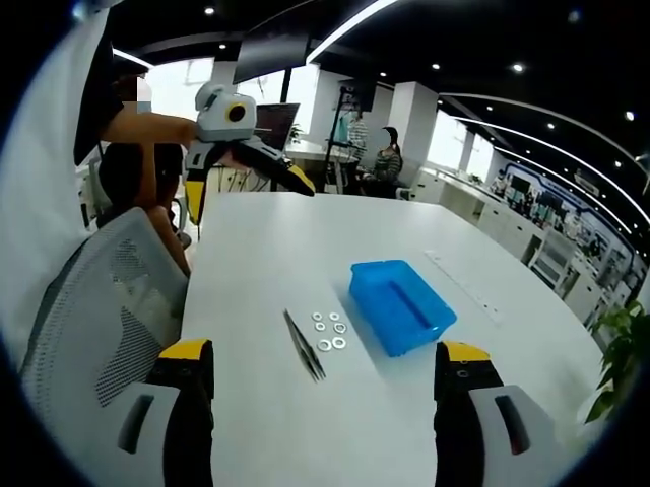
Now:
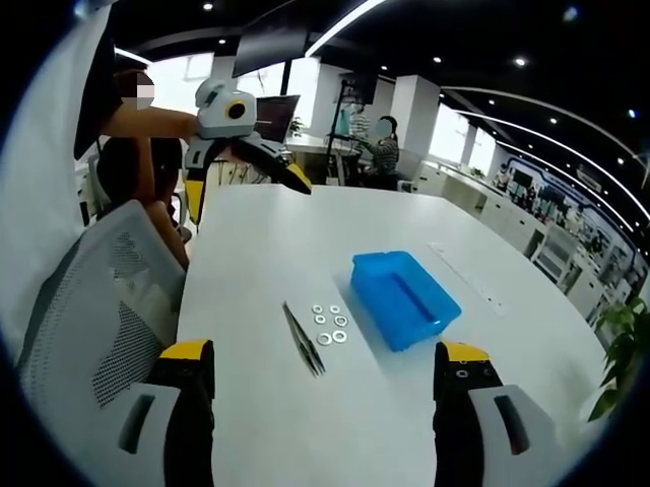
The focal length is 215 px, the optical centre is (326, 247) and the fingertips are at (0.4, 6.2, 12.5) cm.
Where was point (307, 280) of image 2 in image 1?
[307, 288]
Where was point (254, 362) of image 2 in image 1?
[256, 367]
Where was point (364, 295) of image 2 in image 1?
[362, 303]
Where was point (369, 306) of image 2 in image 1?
[367, 314]
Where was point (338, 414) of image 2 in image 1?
[338, 417]
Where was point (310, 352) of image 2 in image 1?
[310, 358]
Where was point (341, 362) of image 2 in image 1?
[341, 367]
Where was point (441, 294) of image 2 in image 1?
[437, 302]
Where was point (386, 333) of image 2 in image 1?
[384, 339]
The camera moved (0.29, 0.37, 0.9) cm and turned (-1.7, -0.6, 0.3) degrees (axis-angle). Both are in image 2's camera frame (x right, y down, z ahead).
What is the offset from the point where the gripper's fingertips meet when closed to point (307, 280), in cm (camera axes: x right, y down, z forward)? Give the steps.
Match in image 1: (307, 288)
Lens distortion: small
With the camera's turn undone = (307, 288) rotated by (1.7, 0.6, -0.3) degrees = (310, 281)
Disparity in x = 310 − 307 = 3 px, too small to triangulate
Depth ≈ 35.9 cm
Right of the camera = (x − centre x) × depth ÷ focal length = (307 − 326) × 35.9 ÷ 215 = -3.2 cm
Down from the camera = (y − centre y) × depth ÷ focal length = (280 − 247) × 35.9 ÷ 215 = 5.5 cm
From the fingertips = (right, down, depth) − fingertips = (-3.2, 5.5, 35.9) − (0.4, 6.2, 12.5) = (-3.6, -0.7, 23.4) cm
Between the fingers? no
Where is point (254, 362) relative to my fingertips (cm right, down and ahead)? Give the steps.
Match in image 1: (256, 367)
Lens distortion: too large to triangulate
Depth ≈ 21.7 cm
Right of the camera ≈ -8.5 cm
Down from the camera ≈ 13.6 cm
From the fingertips = (right, down, depth) − fingertips = (-8.5, 13.6, 21.7) − (0.4, 6.2, 12.5) = (-8.9, 7.4, 9.2) cm
Between the fingers? no
